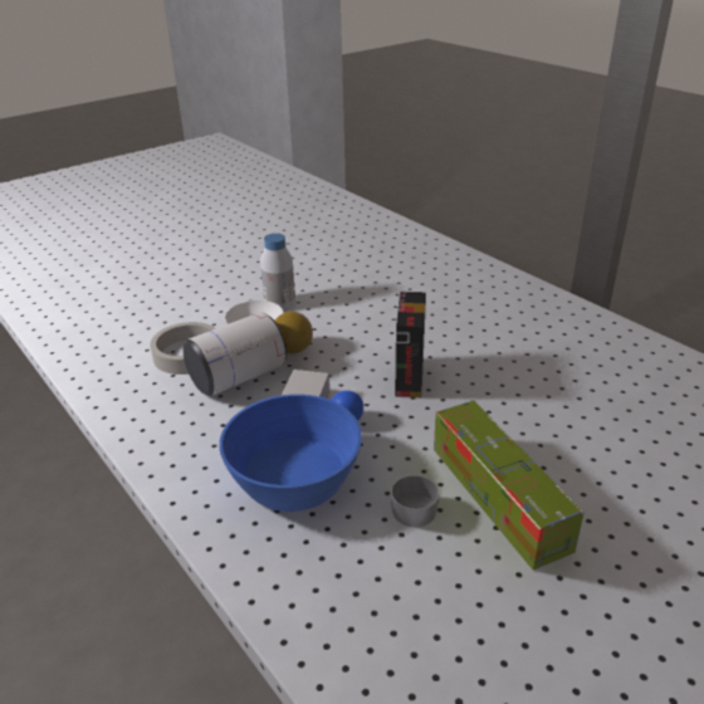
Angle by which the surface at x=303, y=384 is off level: 0°
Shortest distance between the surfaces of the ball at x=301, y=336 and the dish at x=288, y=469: 14.0 cm
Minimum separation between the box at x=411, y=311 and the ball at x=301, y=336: 11.5 cm
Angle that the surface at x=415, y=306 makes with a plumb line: 90°
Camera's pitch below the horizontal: 34°
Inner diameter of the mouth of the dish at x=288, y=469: 14.0 cm
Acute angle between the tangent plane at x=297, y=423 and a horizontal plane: 67°
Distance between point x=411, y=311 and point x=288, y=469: 23.6 cm
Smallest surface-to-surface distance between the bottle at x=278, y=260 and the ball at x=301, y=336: 7.4 cm
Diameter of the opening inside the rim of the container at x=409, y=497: 4.6 cm
